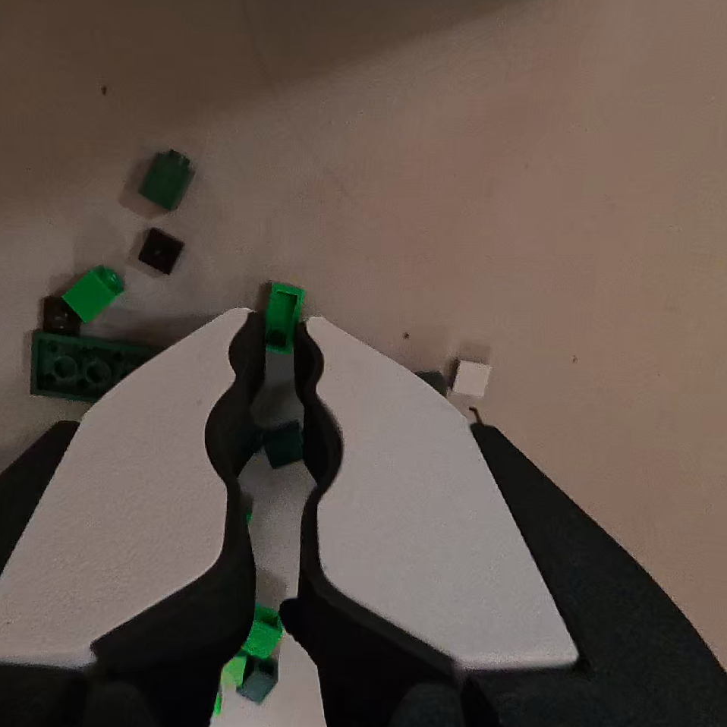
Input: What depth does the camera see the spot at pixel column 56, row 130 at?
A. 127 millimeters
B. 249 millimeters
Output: A
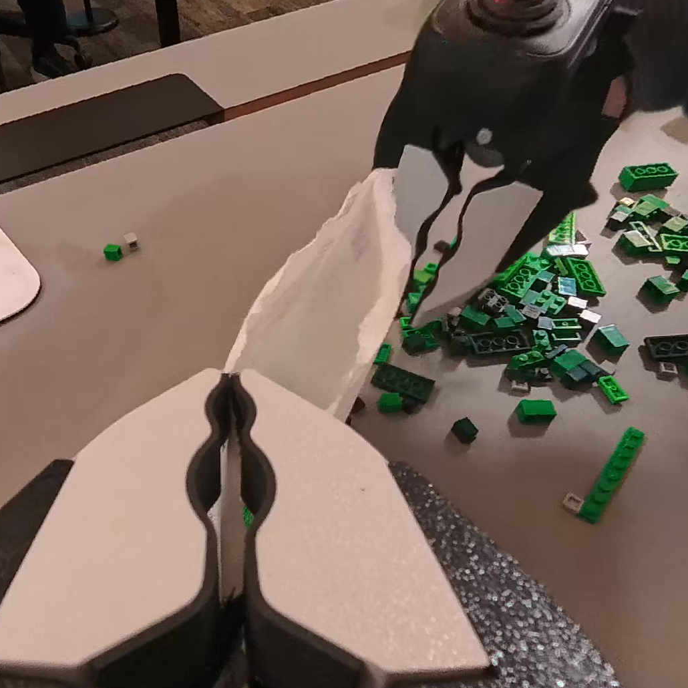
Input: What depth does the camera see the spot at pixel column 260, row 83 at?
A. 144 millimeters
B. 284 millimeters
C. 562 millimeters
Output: C
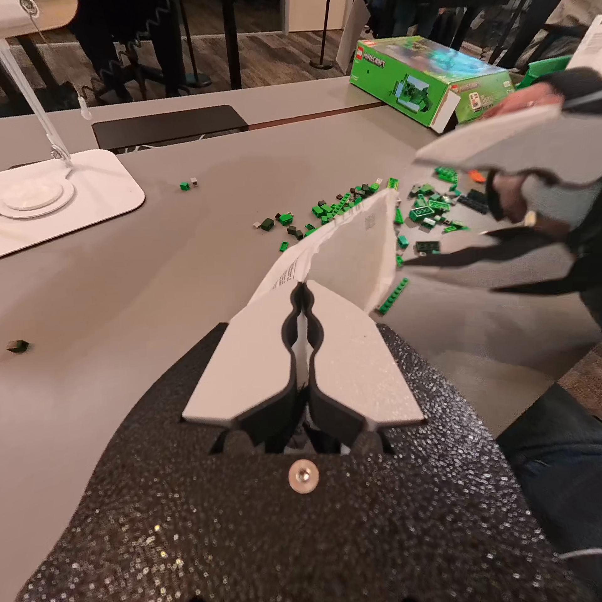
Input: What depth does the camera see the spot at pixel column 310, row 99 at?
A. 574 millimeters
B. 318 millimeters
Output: A
